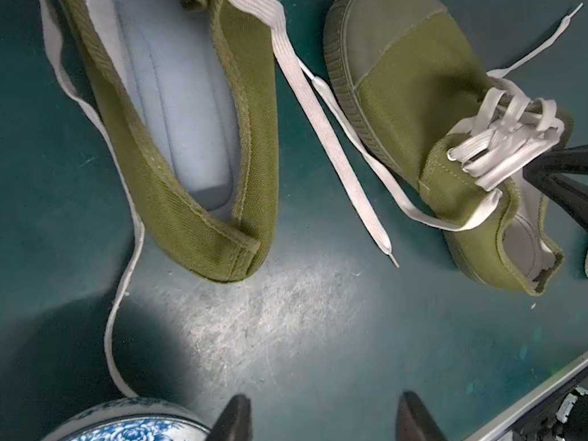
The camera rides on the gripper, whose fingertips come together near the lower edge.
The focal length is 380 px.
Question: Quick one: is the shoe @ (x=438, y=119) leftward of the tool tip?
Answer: no

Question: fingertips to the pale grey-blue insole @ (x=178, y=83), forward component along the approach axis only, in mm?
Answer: around 138 millimeters

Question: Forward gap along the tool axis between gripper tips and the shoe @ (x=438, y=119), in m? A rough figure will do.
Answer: around 0.18 meters

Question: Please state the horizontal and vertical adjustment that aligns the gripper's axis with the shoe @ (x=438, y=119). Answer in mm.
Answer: right by 76 millimeters / up by 24 millimeters

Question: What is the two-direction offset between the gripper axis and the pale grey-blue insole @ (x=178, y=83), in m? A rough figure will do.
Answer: left by 0.07 meters / up by 0.05 meters

